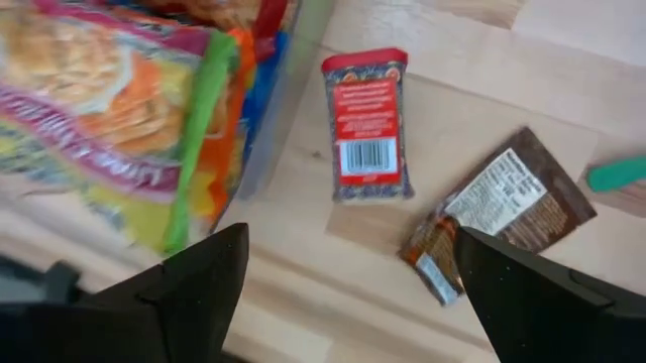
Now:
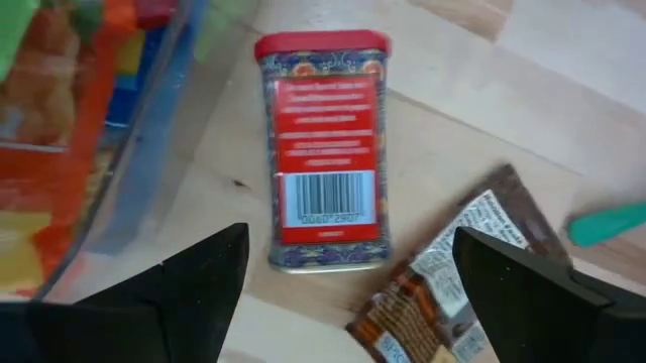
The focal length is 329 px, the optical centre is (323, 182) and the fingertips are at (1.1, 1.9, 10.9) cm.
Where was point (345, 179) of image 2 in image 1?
[377, 145]
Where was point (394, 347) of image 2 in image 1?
[429, 262]
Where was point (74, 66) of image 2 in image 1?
[226, 91]
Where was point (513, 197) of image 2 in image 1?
[532, 153]
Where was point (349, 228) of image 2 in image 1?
[380, 175]
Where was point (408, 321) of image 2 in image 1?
[441, 245]
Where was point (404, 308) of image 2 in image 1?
[438, 237]
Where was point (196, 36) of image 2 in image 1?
[287, 61]
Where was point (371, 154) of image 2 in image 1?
[393, 128]
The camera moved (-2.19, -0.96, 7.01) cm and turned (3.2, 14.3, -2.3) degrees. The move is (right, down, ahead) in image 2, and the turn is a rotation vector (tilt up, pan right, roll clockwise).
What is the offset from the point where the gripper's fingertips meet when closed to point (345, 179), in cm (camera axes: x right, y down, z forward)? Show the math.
Same point in image 1: (377, 145)
Lens distortion: small
With the camera's turn undone = (377, 145) rotated by (-3.2, -14.3, 2.3) degrees = (295, 164)
Shift in x = 295 - 345 = -50 px
Pixels from centre = 295 - 323 = -28 px
Depth = (focal length · move right - pixels from centre · move ahead) / shift = (329 · (-2.19) - (-28) · 7.01) / (-50) = (-720.51 - (-196.28)) / (-50) = -524.23 / (-50) = 10.5 cm
Right of the camera = (x - centre x) · depth / focal length = (345 - 323) · 10.5 / 329 = 0.7 cm
Down from the camera = (y - centre y) · depth / focal length = (179 - 182) · 10.5 / 329 = -0.1 cm
Offset = (right, down, depth) - fingertips = (0.7, -0.1, 10.5) - (1.1, 1.9, 10.9) = (-0.4, -2.0, -0.4) cm
Between the fingers? no
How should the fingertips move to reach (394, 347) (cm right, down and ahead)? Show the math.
Same point in image 1: (429, 262)
Lens distortion: small
With the camera's turn undone = (429, 262) rotated by (-3.2, -14.3, 2.3) degrees = (341, 280)
Shift in y = 280 - 347 = -67 px
Pixels from centre = 280 - 182 = 98 px
Depth = (focal length · move down - pixels from centre · move ahead) / shift = (329 · (-0.96) - 98 · 7.01) / (-67) = (-315.84 - 686.98) / (-67) = -1002.82 / (-67) = 15.0 cm
Right of the camera = (x - centre x) · depth / focal length = (394 - 323) · 15.0 / 329 = 3.2 cm
Down from the camera = (y - centre y) · depth / focal length = (347 - 182) · 15.0 / 329 = 7.5 cm
Offset = (right, down, depth) - fingertips = (3.2, 7.5, 15.0) - (1.1, 1.9, 10.9) = (2.1, 5.6, 4.1) cm
Between the fingers? no
